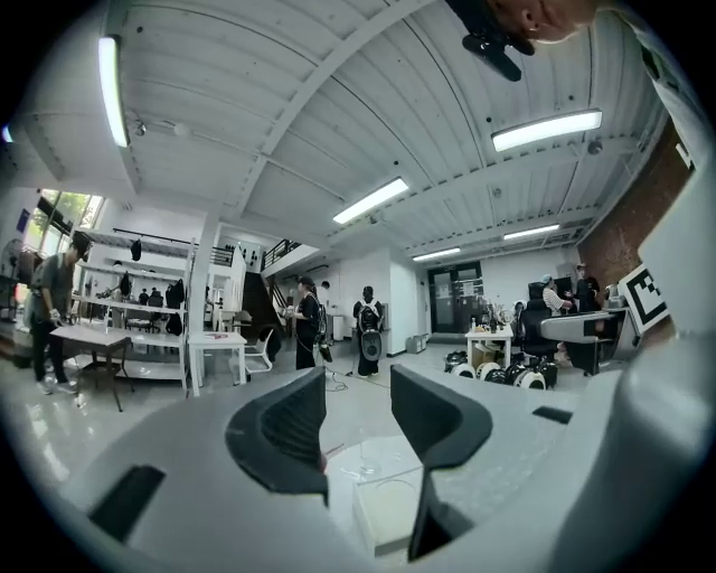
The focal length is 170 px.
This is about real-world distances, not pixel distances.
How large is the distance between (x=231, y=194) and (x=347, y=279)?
352.8 cm

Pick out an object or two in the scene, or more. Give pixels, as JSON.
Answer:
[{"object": "box", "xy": [392, 509]}]

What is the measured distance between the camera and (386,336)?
3963 millimetres

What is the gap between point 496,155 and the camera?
4.876 feet

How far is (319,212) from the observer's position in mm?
2893

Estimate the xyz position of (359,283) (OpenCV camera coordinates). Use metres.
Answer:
(-0.020, -0.052, 4.659)

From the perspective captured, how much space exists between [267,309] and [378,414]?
174.52 inches

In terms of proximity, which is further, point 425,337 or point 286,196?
point 425,337

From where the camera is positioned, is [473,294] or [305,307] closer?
[305,307]

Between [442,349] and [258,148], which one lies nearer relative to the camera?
[258,148]

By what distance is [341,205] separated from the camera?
2.730 meters

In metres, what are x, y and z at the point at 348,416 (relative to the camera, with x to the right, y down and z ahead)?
(-0.125, 1.380, 1.513)

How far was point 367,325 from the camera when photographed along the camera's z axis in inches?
105.92

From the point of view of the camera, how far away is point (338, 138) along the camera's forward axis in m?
1.491

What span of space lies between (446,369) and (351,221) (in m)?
3.048

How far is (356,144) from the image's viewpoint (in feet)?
5.218

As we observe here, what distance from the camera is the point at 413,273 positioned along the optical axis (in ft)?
16.540

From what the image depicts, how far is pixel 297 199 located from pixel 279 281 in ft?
10.812
